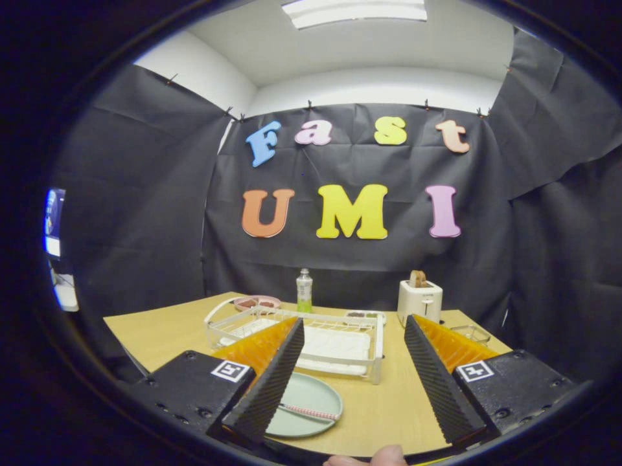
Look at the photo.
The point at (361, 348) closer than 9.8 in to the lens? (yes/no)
No
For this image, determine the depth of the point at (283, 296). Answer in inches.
About 40.0 in
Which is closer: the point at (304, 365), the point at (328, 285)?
The point at (304, 365)
